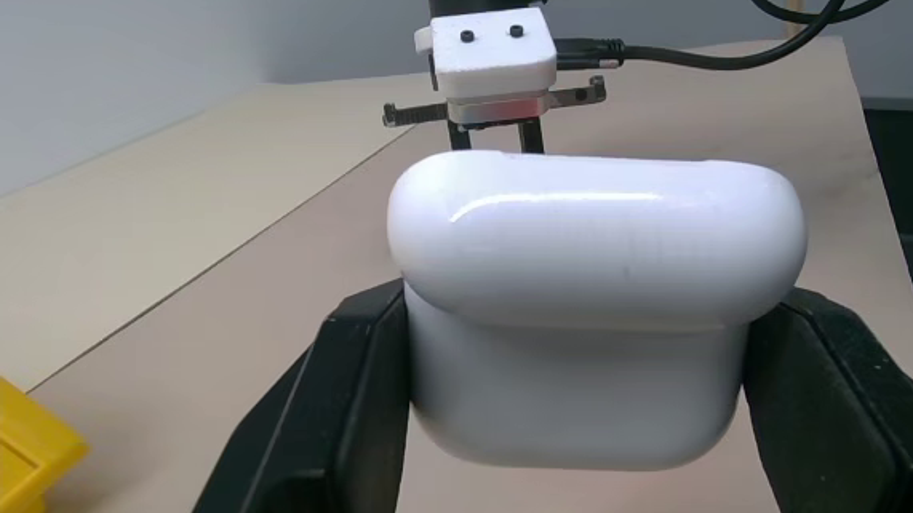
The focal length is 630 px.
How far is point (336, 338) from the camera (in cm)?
7.7
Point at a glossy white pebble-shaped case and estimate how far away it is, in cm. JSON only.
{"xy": [584, 291], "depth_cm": 7.1}
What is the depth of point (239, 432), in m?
0.07
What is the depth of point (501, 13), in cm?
25.5
